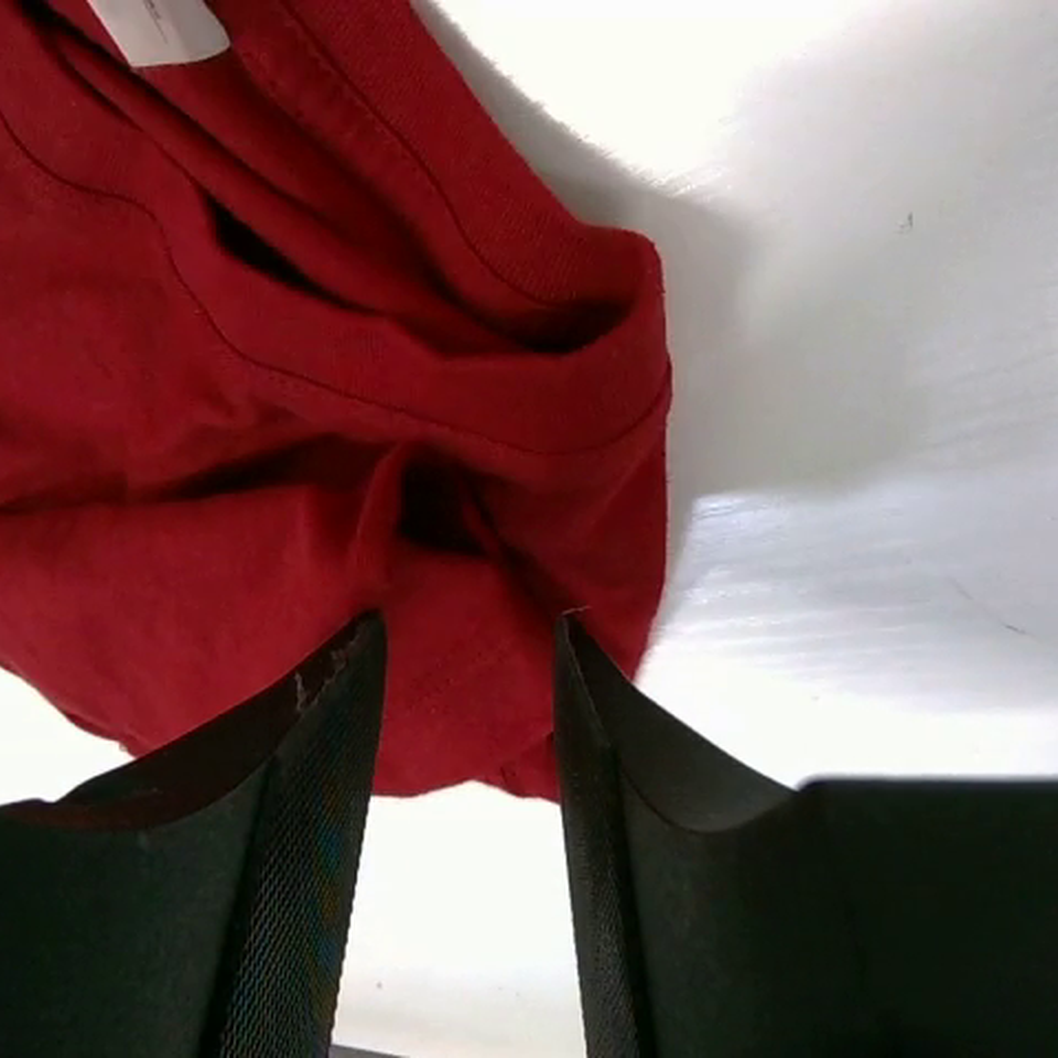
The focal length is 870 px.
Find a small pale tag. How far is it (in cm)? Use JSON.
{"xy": [139, 34], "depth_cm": 12.7}
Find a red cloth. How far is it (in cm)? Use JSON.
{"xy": [120, 435], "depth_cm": 18.3}
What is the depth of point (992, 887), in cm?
3.1
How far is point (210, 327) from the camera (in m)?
0.155
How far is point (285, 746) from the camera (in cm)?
9.0
